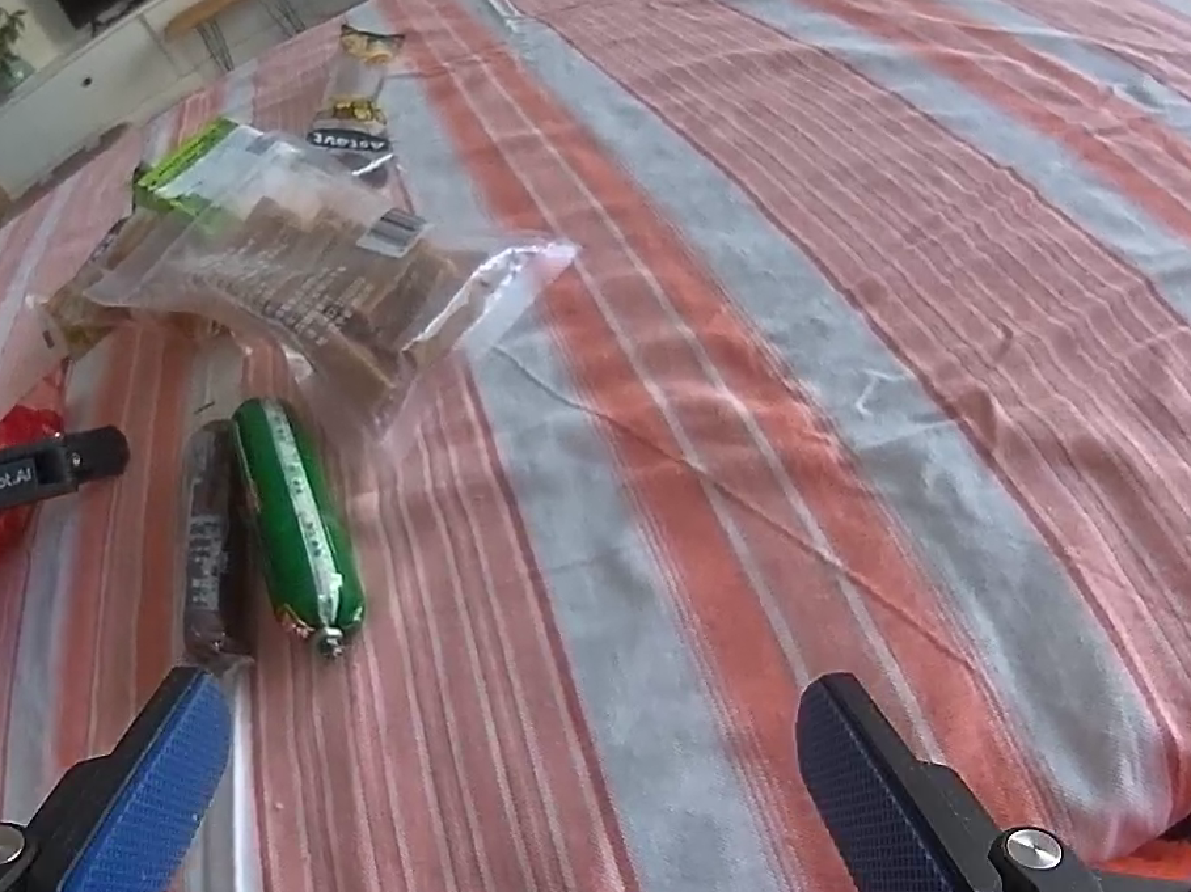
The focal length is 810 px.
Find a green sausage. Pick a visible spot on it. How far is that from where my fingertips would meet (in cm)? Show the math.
Where the fingertips would meet: pixel (510, 679), depth ≈ 12.9 cm
Green sausage: pixel (307, 558), depth ≈ 19.8 cm
Forward = object depth − fingertip depth = 19.8 − 12.9 = 6.9 cm
Right of the fingertips ≈ -5.0 cm
Down from the fingertips ≈ -1.1 cm
Distance = √(forward² + right² + down²) = √(6.9² + (-5.0)² + (-1.1)²) = 8.6 cm
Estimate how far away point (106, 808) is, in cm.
7.8
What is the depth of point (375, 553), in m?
0.218
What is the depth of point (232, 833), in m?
0.177
